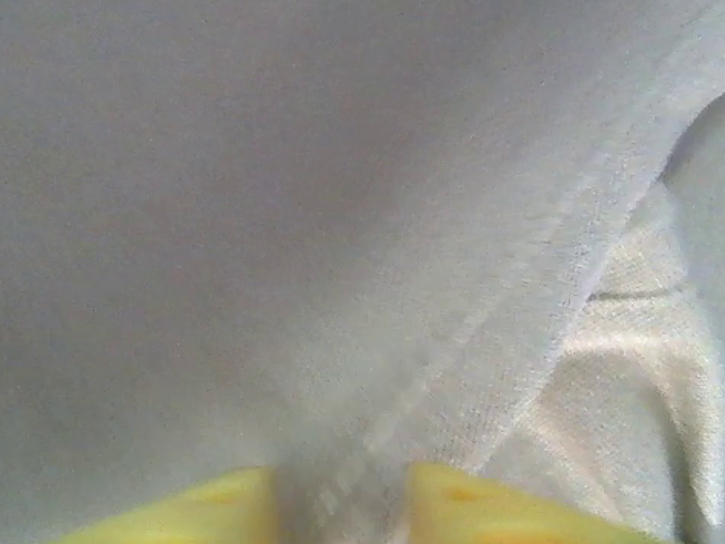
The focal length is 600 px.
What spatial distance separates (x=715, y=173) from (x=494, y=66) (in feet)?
0.268

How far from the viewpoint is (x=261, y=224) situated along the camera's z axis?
0.504ft

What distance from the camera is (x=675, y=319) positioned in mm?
180

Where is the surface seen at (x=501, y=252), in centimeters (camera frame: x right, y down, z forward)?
(3.8, -0.5, 16.9)

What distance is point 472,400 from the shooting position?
0.453 ft

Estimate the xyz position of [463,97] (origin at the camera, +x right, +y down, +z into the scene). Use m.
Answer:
(0.028, -0.049, 0.170)

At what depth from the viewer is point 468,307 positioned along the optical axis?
16.5 cm

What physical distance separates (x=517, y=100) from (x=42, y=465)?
0.158m

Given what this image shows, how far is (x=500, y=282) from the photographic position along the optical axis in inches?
6.62

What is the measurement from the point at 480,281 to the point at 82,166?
10.9 centimetres

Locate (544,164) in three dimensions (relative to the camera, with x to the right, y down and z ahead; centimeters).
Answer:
(5.2, -3.1, 17.4)

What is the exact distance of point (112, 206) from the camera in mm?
148

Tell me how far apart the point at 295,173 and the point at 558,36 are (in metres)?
0.088

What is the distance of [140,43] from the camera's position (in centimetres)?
15.3

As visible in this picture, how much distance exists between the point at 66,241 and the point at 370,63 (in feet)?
0.302

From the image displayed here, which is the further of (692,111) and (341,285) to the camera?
(692,111)

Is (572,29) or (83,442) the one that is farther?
(572,29)

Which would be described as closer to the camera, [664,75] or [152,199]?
[152,199]

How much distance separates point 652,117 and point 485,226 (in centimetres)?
6.3

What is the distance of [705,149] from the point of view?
0.635 ft

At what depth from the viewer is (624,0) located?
18.2cm
